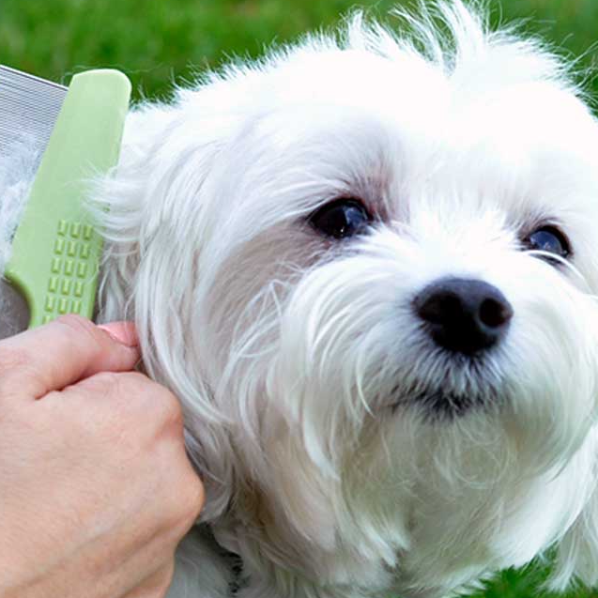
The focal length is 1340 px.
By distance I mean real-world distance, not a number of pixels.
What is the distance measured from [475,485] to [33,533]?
450 mm

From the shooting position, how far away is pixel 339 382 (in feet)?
3.95

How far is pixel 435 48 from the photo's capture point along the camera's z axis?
1.43m

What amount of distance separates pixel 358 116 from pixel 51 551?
0.49 m

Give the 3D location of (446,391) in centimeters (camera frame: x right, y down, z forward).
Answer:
(13, 8, 121)

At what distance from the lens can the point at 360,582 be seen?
1401 millimetres

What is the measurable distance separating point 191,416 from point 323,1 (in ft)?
7.33

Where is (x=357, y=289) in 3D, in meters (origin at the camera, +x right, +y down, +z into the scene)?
(0.05, -0.01, 1.21)

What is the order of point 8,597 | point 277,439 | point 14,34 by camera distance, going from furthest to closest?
point 14,34
point 277,439
point 8,597

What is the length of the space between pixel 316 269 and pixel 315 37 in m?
0.38

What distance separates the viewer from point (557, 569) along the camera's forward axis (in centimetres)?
157

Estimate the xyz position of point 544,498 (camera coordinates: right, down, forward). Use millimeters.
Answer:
(249, 202, 1380)

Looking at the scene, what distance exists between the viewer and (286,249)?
1314mm

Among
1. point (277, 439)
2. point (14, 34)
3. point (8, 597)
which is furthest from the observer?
point (14, 34)

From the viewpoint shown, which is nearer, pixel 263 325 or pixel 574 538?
pixel 263 325

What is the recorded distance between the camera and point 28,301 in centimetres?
128

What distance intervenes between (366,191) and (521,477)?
0.32 metres

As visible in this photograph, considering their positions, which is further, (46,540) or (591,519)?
(591,519)

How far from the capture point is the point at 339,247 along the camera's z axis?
129 cm

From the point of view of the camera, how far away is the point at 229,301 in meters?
1.32

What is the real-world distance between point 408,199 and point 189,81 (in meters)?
0.61

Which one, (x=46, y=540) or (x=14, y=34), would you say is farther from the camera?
(x=14, y=34)

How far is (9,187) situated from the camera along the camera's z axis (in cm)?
133
